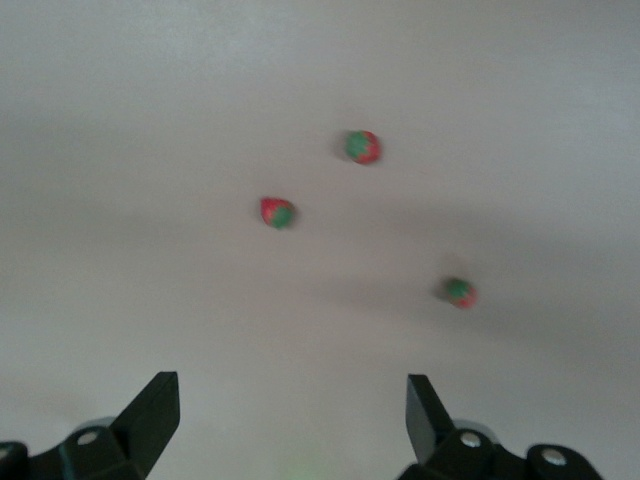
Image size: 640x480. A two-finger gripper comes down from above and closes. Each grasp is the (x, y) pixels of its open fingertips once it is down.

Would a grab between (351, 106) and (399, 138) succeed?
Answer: No

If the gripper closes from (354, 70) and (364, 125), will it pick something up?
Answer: No

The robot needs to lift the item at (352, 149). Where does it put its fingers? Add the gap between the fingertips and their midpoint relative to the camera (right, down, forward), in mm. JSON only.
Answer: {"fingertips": [[337, 153], [387, 137]], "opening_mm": 53, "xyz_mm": [40, -98, 397]}

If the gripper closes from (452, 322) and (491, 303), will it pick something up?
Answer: No

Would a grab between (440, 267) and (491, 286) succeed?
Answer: No

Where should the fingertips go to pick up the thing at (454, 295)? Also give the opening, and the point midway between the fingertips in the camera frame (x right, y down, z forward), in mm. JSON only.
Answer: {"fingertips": [[438, 299], [478, 279]], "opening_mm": 50, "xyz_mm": [155, 55, 443]}

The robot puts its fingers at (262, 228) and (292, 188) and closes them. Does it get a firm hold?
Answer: Yes

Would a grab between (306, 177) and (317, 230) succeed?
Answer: No

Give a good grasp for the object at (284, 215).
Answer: [[255, 193], [297, 223]]

